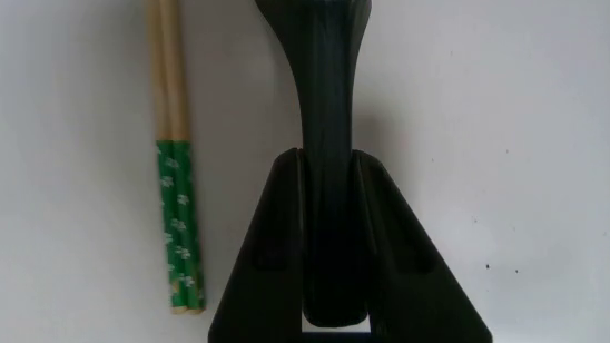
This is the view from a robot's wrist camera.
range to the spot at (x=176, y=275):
6.3 inches
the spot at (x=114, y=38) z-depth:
6.5 inches
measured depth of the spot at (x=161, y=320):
6.7 inches
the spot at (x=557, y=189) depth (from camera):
6.7 inches
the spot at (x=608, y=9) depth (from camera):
6.5 inches
